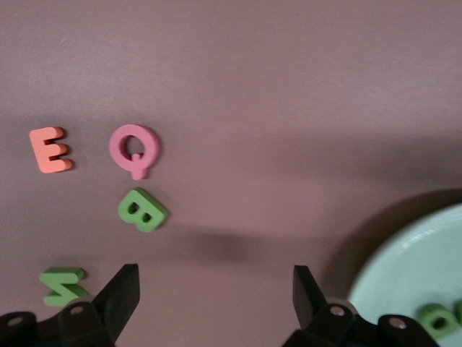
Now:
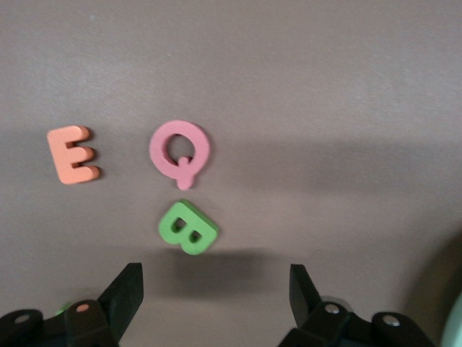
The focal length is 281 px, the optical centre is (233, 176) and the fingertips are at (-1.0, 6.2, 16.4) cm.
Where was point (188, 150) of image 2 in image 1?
[140, 148]
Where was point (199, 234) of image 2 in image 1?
[150, 216]
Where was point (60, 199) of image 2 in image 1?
[41, 184]
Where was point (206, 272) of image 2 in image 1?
[157, 247]
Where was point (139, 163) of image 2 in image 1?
[103, 157]
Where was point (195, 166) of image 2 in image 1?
[145, 161]
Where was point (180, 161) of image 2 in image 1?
[133, 157]
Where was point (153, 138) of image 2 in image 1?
[112, 138]
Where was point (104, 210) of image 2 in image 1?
[76, 194]
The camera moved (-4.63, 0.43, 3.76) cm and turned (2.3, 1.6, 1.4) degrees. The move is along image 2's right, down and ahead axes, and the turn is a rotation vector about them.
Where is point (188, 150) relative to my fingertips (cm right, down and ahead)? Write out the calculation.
Same point in image 1: (140, 148)
Lens distortion: small
With the camera's turn undone = (140, 148) rotated by (-2.3, -1.6, -1.4) degrees = (131, 162)
Shift in x = 131 − 188 = -57 px
Pixels from centre = 131 − 233 = -102 px
Depth = (focal length × move right − pixels from centre × move ahead) ÷ shift = (281 × (-4.63) − (-102) × 3.76) ÷ (-57) = (-1301.03 − (-383.52)) ÷ (-57) = -917.51 ÷ (-57) = 16.1 cm
Right of the camera = (x − centre x) × depth ÷ focal length = (188 − 233) × 16.1 ÷ 281 = -2.6 cm
Down from the camera = (y − centre y) × depth ÷ focal length = (150 − 176) × 16.1 ÷ 281 = -1.5 cm
From the fingertips = (right, down, depth) − fingertips = (-2.6, -1.5, 16.1) − (-1.0, 6.2, 16.4) = (-1.6, -7.7, -0.3) cm
Between the fingers? no
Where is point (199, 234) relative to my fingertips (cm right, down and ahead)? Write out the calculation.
Same point in image 1: (150, 216)
Lens distortion: small
With the camera's turn undone = (150, 216) rotated by (-2.3, -1.6, -1.4) degrees = (142, 230)
Shift in x = 142 − 199 = -57 px
Pixels from centre = 142 − 233 = -91 px
Depth = (focal length × move right − pixels from centre × move ahead) ÷ shift = (281 × (-4.63) − (-91) × 3.76) ÷ (-57) = (-1301.03 − (-342.16)) ÷ (-57) = -958.87 ÷ (-57) = 16.8 cm
Right of the camera = (x − centre x) × depth ÷ focal length = (199 − 233) × 16.8 ÷ 281 = -2.0 cm
Down from the camera = (y − centre y) × depth ÷ focal length = (234 − 176) × 16.8 ÷ 281 = 3.5 cm
From the fingertips = (right, down, depth) − fingertips = (-2.0, 3.5, 16.8) − (-1.0, 6.2, 16.4) = (-1.0, -2.7, 0.4) cm
Between the fingers? no
